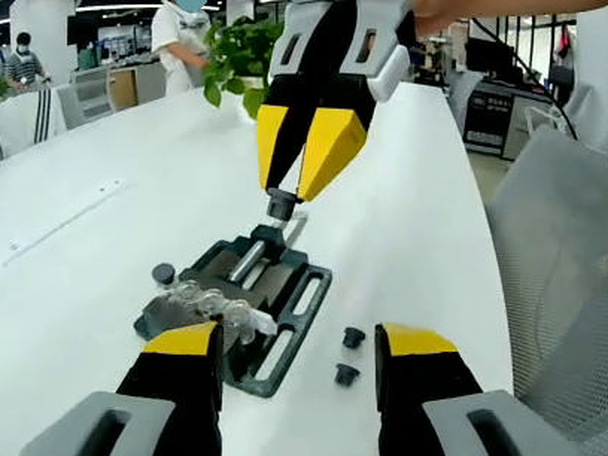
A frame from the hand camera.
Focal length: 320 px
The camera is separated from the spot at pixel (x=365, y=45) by 15.0 cm.
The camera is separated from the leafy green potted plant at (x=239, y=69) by 68.8 cm.
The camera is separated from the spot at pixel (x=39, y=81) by 244.2 cm.
